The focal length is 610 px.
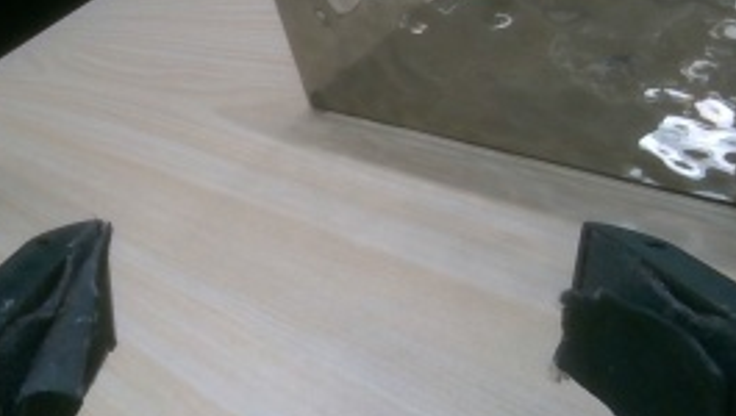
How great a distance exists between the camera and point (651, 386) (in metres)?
0.083

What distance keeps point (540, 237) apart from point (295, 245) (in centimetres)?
9.1

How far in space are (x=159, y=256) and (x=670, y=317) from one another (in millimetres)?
217

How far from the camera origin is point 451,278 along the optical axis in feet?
0.707

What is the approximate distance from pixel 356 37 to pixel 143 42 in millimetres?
243

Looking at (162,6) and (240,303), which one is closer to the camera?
(240,303)

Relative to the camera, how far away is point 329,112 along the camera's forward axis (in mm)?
307

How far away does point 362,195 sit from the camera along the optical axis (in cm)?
25.7

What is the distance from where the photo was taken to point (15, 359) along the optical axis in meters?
0.063

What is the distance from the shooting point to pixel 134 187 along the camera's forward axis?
295 millimetres

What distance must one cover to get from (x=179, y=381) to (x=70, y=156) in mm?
191

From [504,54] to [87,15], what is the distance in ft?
1.389

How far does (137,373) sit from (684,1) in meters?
0.206

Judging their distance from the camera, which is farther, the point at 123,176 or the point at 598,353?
the point at 123,176

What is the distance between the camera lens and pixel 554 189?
0.237 meters

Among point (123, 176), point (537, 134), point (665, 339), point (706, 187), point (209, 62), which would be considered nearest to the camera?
point (665, 339)

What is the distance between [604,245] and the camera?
94mm

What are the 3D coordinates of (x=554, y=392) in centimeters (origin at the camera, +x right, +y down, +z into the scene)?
(5.2, 5.2, 17.9)

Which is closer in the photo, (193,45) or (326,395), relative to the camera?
(326,395)

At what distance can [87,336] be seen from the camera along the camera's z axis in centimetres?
7.4

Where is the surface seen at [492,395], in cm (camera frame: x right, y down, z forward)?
(3.6, 5.5, 18.2)

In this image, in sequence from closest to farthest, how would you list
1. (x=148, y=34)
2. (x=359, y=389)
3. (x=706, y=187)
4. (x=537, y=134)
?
(x=359, y=389)
(x=706, y=187)
(x=537, y=134)
(x=148, y=34)

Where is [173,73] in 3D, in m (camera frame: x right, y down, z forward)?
(-0.126, -0.088, 0.379)
